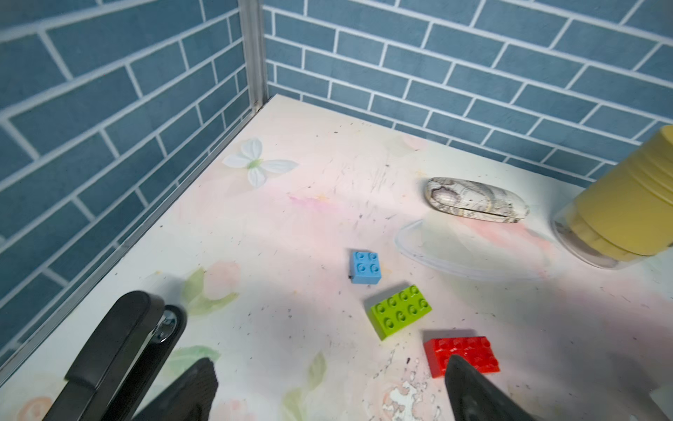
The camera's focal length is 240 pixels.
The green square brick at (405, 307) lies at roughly 10.2 inches from the camera.
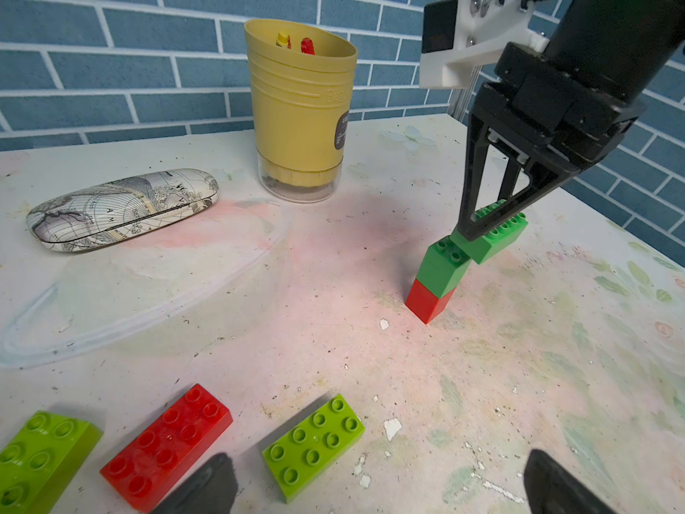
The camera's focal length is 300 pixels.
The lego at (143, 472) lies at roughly 7.0 inches from the camera.
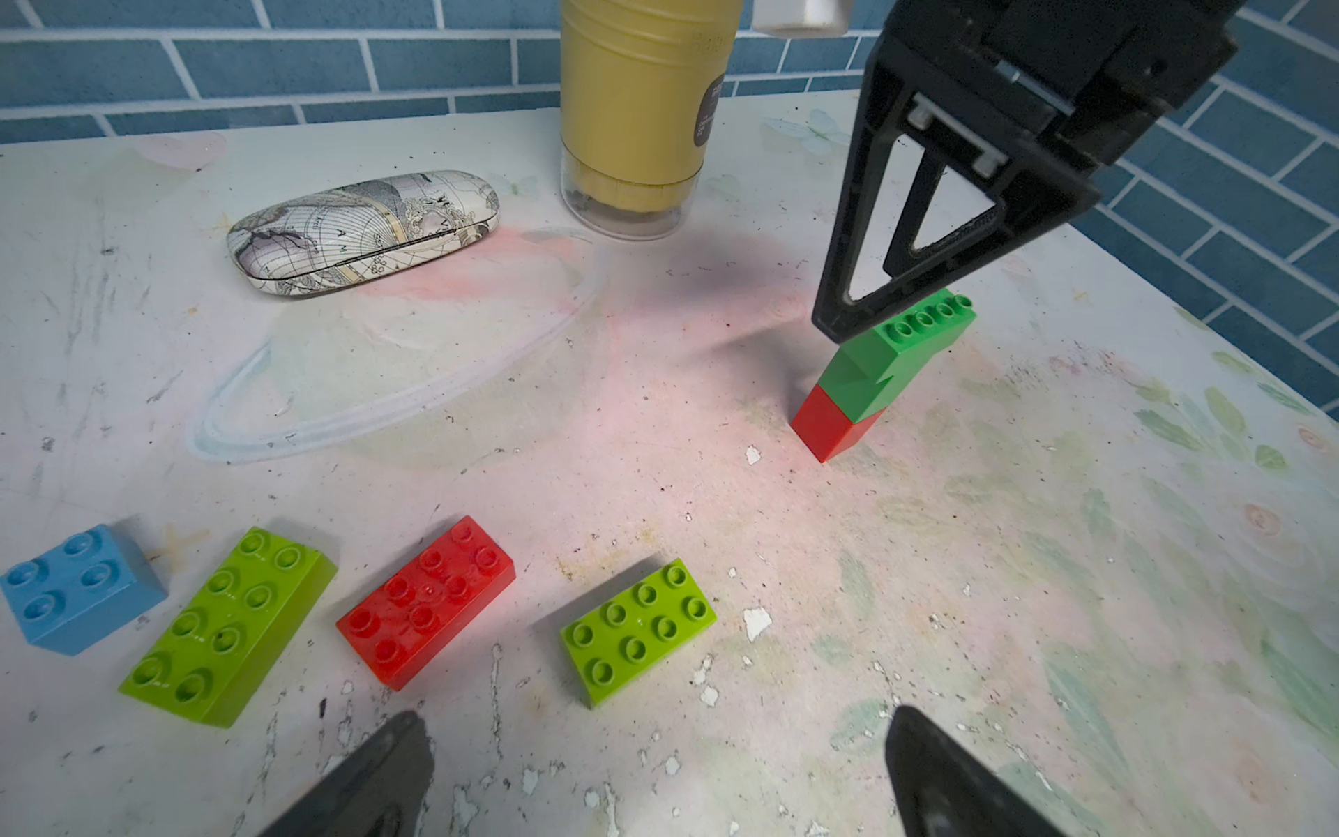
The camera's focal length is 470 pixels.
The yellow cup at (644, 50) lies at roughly 10.7 inches from the camera.
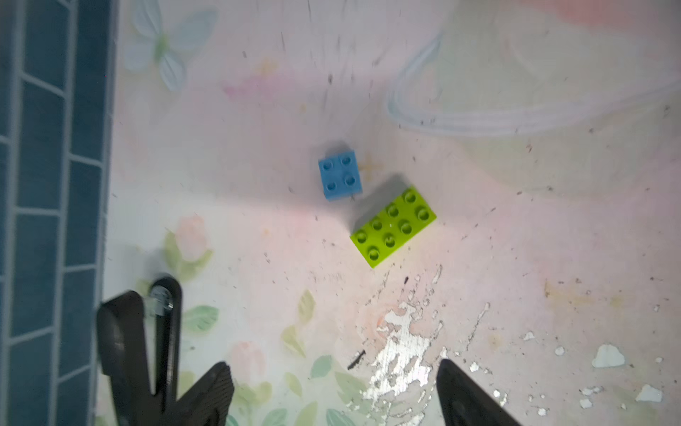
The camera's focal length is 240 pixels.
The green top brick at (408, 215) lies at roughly 7.8 inches from the camera.
